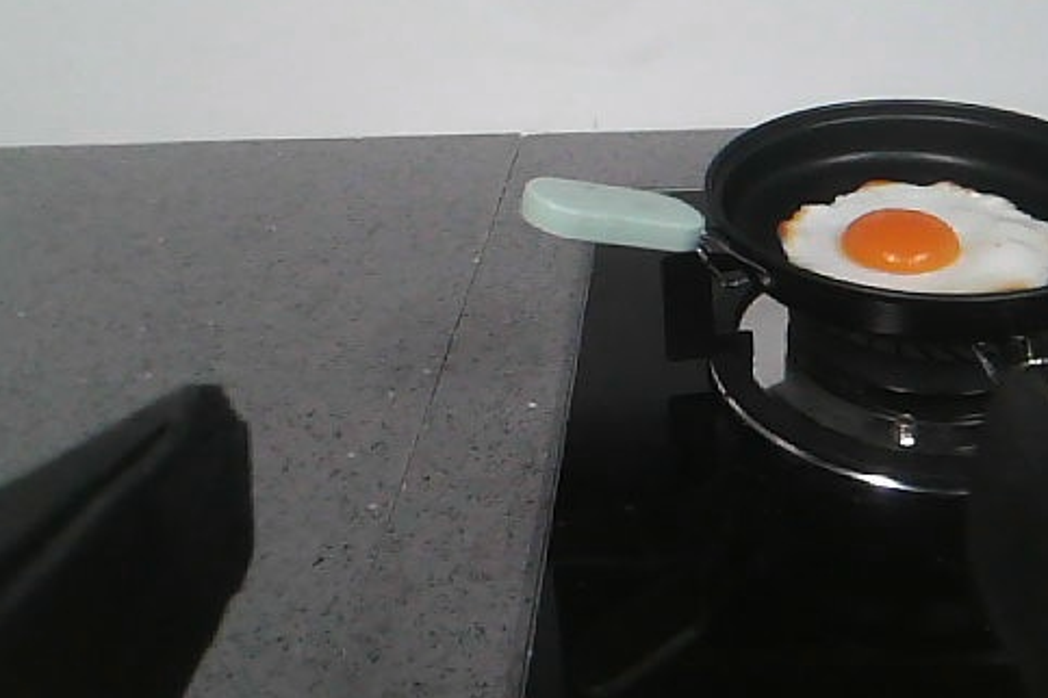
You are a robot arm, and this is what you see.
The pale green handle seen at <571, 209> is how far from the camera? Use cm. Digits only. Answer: 33.8
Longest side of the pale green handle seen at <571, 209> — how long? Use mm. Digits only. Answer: 62
